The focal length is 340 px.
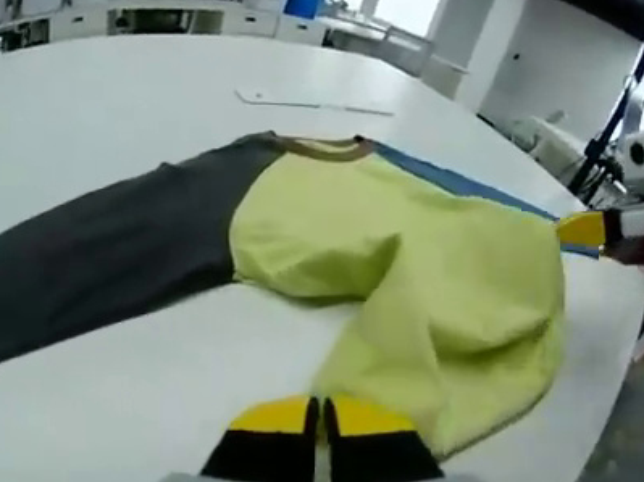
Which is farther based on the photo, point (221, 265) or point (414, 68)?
point (414, 68)

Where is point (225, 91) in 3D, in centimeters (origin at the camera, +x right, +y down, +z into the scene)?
(-15.1, -23.8, 48.6)

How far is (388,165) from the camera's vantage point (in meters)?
0.410

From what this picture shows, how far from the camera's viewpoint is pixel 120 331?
16.6cm

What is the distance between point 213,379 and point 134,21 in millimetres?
3294

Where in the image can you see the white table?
[28, 407]

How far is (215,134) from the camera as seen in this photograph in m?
0.365

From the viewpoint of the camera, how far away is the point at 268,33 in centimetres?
206.3

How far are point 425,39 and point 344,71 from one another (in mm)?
2168

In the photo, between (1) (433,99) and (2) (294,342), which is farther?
(1) (433,99)

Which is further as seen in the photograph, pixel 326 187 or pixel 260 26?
pixel 260 26

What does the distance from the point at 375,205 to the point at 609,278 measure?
17.48 inches

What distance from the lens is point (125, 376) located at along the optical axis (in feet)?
0.485

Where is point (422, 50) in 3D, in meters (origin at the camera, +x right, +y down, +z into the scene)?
(0.828, -1.580, 2.417)

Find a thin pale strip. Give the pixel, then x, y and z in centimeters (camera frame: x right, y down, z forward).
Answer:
[310,102], at (-1.8, -22.9, 52.9)

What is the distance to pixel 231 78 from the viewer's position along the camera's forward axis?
0.542 metres

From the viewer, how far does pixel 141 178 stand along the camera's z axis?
26.5 centimetres

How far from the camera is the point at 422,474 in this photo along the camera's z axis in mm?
64

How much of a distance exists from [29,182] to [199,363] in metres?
0.245
